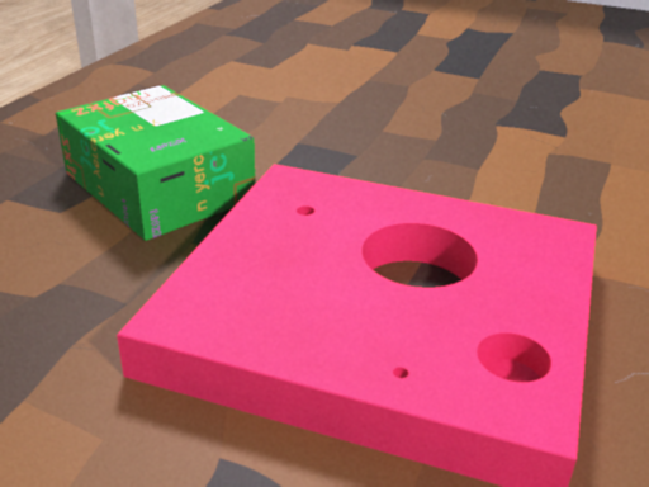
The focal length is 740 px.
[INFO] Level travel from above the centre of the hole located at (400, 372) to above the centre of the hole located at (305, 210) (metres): 0.123
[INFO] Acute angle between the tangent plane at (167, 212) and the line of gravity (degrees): 0
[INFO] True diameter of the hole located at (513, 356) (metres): 0.028
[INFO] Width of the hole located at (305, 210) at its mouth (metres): 0.009
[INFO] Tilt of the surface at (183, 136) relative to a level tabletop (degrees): 0
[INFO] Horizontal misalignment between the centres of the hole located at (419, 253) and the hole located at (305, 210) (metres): 0.065
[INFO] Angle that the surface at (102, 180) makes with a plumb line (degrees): 0
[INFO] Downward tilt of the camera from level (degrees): 33
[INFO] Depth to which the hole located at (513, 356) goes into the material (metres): 0.014
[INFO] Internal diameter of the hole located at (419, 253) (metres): 0.054
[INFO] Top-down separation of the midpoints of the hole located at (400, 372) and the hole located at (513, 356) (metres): 0.046
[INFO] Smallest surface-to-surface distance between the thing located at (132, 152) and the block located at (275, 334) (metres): 0.009
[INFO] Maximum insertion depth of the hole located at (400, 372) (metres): 0.003
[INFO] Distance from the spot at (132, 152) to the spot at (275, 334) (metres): 0.147
